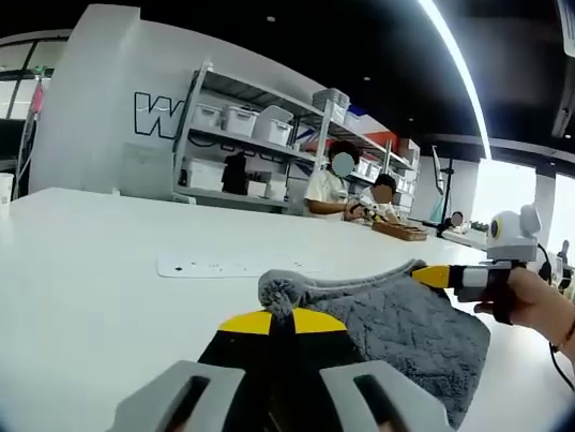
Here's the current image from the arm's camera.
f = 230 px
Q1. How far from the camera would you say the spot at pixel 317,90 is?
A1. 313cm

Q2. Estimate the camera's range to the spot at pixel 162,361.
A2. 13cm

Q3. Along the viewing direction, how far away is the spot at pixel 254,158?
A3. 280cm

